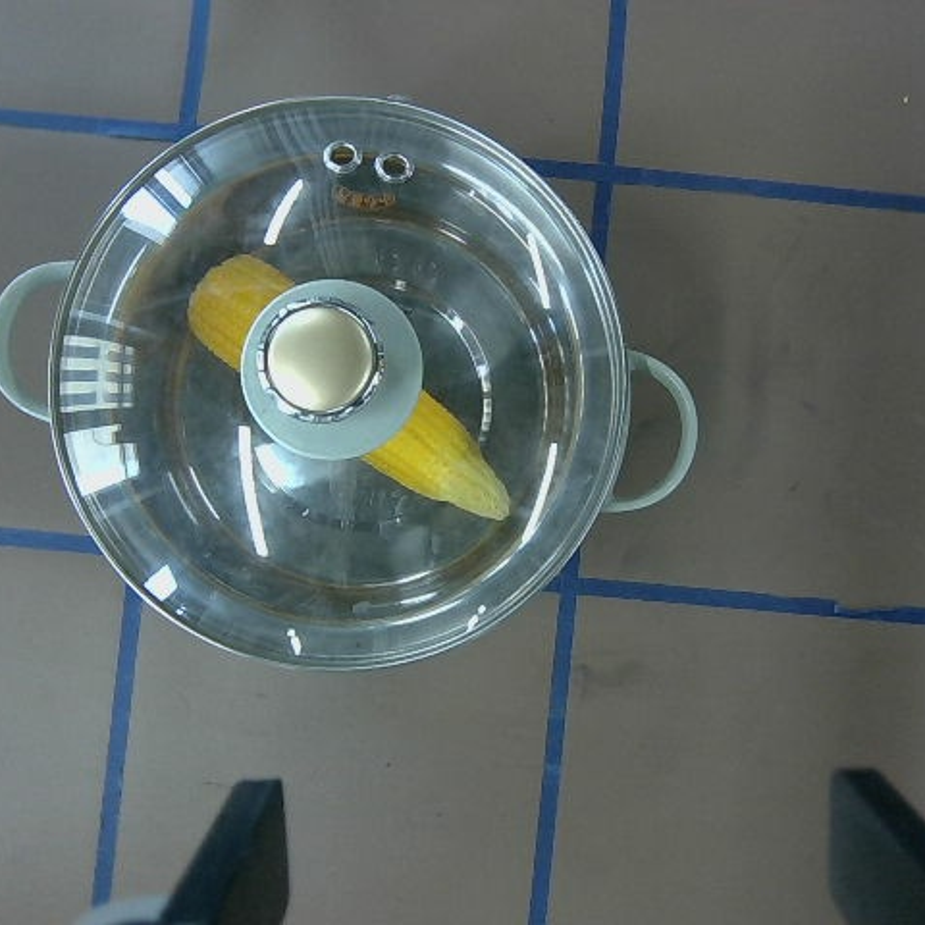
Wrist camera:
Operator: Find the true width of the lid at <268, 538>.
Robot: 0.244 metres
Operator: The lid at <268, 538> is how far from the camera?
Robot: 0.445 metres
